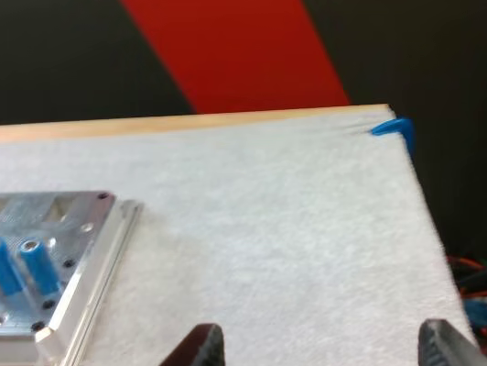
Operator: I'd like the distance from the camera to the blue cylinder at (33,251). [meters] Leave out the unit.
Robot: 0.436
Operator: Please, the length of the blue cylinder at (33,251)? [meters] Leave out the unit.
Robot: 0.046
